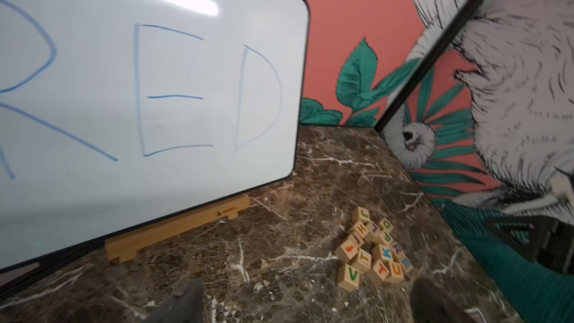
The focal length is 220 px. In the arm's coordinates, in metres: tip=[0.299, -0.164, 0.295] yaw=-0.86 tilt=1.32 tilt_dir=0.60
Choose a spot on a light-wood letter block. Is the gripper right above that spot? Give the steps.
Light-wood letter block: pixel (345, 252)
Where the gripper would land: below the picture
Offset right in the picture ≈ 0.196 m
Offset up in the picture ≈ 0.171 m
Picture right, in the arm's axes = (cos(yaw), sin(yaw)) = (cos(-0.86), sin(-0.86)) = (0.652, -0.758)
Picture up, in the arm's axes = (-sin(yaw), cos(yaw)) = (0.758, 0.652)
Move = offset right * picture right + offset up * picture up = 0.196 * (0.652, -0.758) + 0.171 * (0.758, 0.652) = (0.257, -0.037) m
Goal = tip + move = (0.299, -0.164) + (0.257, -0.037) = (0.556, -0.201) m
Length of the move = sqrt(0.257^2 + (-0.037)^2) = 0.260 m
Lined up (within 0.02 m)? 0.260 >= 0.02, so no
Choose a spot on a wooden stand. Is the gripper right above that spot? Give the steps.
Wooden stand: pixel (121, 247)
Where the gripper would land: below the picture
Offset right in the picture ≈ -0.144 m
Offset up in the picture ≈ 0.098 m
Picture right, in the arm's axes = (cos(yaw), sin(yaw)) = (cos(-0.86), sin(-0.86)) = (0.652, -0.758)
Picture up, in the arm's axes = (-sin(yaw), cos(yaw)) = (0.758, 0.652)
Move = offset right * picture right + offset up * picture up = -0.144 * (0.652, -0.758) + 0.098 * (0.758, 0.652) = (-0.020, 0.173) m
Goal = tip + move = (0.299, -0.164) + (-0.020, 0.173) = (0.279, 0.009) m
Length of the move = sqrt((-0.020)^2 + 0.173^2) = 0.174 m
Lined up (within 0.02 m)? 0.174 >= 0.02, so no
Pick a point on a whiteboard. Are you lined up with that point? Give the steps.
Whiteboard: pixel (147, 72)
Where the gripper would land: below the picture
Offset right in the picture ≈ -0.159 m
Offset up in the picture ≈ 0.207 m
Picture right, in the arm's axes = (cos(yaw), sin(yaw)) = (cos(-0.86), sin(-0.86)) = (0.652, -0.758)
Picture up, in the arm's axes = (-sin(yaw), cos(yaw)) = (0.758, 0.652)
Move = offset right * picture right + offset up * picture up = -0.159 * (0.652, -0.758) + 0.207 * (0.758, 0.652) = (0.053, 0.255) m
Goal = tip + move = (0.299, -0.164) + (0.053, 0.255) = (0.352, 0.091) m
Length of the move = sqrt(0.053^2 + 0.255^2) = 0.260 m
Lined up (within 0.02 m)? 0.260 >= 0.02, so no
